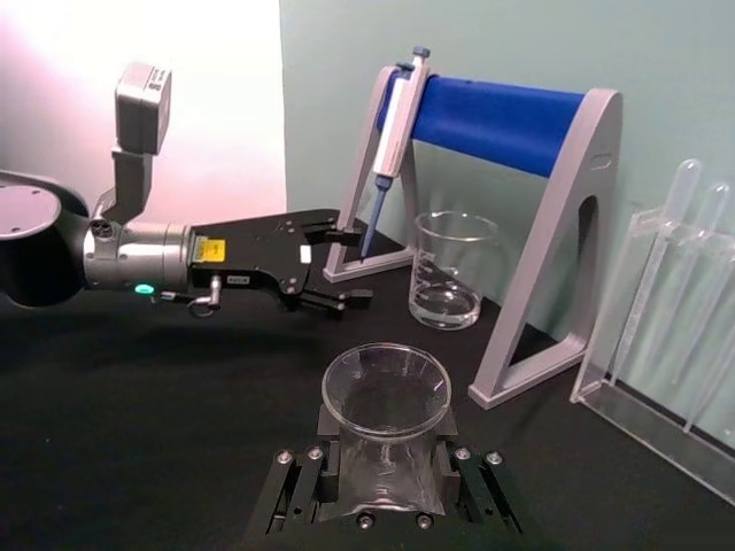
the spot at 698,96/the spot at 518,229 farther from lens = spot at 518,229
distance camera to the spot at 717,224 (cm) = 31.7
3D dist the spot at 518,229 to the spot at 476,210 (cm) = 7.2
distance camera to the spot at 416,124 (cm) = 49.5
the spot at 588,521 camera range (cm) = 31.5
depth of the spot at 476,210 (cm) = 59.4
